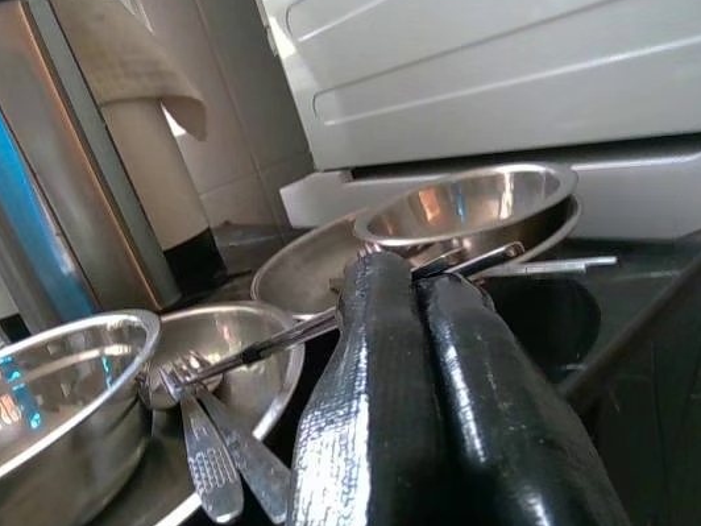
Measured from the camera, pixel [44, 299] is 14.2 inches away.
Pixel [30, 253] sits 13.8 inches from the camera.
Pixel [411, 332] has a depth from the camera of 2.7 inches.
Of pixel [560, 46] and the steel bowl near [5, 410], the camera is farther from pixel [560, 46].
